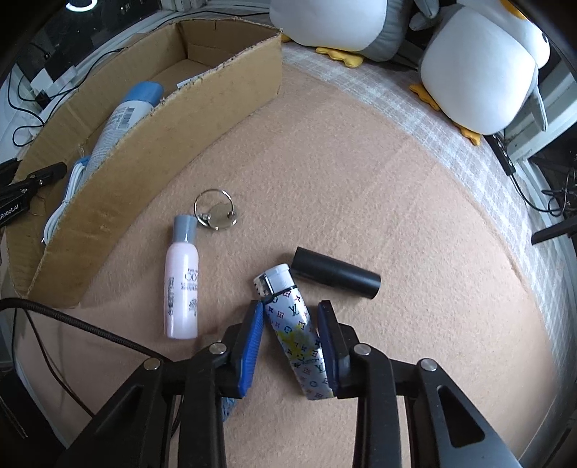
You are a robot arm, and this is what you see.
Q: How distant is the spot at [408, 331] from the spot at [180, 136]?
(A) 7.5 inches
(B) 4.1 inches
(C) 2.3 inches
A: (A) 7.5 inches
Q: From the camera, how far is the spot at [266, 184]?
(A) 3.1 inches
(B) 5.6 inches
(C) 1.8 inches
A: (B) 5.6 inches
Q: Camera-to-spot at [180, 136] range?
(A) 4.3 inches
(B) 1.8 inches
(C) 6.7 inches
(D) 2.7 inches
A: (A) 4.3 inches
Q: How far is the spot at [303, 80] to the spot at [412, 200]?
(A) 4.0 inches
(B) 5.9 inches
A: (B) 5.9 inches
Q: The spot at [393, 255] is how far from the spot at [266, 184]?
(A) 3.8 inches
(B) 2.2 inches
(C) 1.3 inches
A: (A) 3.8 inches
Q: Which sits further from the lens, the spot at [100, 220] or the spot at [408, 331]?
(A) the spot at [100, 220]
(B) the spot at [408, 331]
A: (B) the spot at [408, 331]
